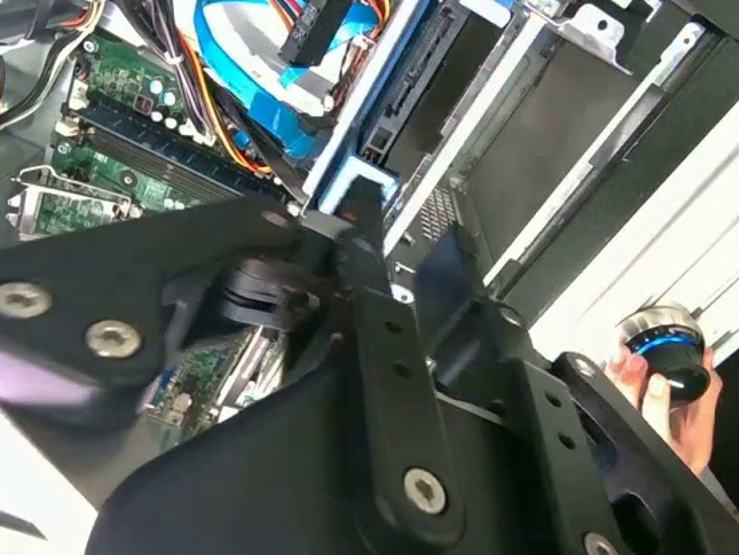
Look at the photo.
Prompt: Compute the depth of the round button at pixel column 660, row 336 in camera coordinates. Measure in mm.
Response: 411 millimetres

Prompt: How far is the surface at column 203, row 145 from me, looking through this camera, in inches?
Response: 13.0 inches

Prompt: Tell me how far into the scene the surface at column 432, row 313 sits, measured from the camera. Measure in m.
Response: 0.134 metres

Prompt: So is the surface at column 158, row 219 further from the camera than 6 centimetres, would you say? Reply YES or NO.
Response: YES

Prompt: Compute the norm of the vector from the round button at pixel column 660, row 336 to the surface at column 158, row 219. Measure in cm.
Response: 41.8 centimetres

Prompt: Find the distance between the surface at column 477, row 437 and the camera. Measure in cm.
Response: 8.6 centimetres

